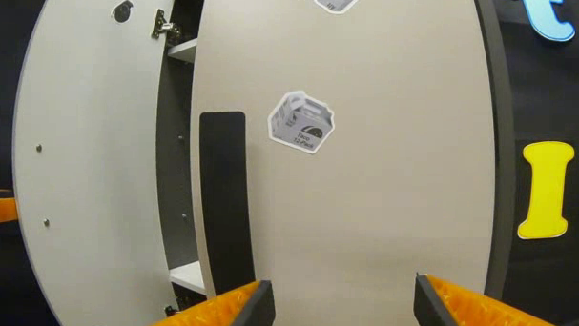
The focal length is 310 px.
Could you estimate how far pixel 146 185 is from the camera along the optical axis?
0.463 m

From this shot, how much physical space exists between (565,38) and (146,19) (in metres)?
1.070

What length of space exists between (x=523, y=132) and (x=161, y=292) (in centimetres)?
93.5

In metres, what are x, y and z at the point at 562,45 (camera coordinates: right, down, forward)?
(0.781, -0.386, 0.559)

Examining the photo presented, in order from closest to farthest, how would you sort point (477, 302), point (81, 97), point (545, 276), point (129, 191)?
1. point (477, 302)
2. point (81, 97)
3. point (129, 191)
4. point (545, 276)

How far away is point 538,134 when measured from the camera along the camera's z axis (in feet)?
2.023

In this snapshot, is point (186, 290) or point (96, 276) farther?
point (186, 290)

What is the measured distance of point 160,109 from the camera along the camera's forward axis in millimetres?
487

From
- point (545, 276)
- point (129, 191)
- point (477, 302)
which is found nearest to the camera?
point (477, 302)

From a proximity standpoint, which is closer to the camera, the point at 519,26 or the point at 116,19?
the point at 116,19

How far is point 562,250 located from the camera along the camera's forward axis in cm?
58.0

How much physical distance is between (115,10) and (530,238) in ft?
3.644

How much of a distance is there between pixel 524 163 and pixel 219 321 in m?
0.844

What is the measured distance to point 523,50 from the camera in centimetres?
62.5

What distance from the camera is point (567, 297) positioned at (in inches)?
21.93

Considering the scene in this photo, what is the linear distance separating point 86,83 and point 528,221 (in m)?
1.033

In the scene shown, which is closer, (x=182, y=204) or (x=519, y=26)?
(x=182, y=204)

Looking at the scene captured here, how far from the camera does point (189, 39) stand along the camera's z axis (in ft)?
1.692

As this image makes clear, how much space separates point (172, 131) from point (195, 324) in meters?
0.463

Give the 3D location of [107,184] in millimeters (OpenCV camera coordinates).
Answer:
(-276, 40, 402)

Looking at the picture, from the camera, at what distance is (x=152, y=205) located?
0.471 m

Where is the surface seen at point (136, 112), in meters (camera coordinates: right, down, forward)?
(-0.248, -0.086, 0.443)

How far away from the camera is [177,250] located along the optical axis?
518 millimetres
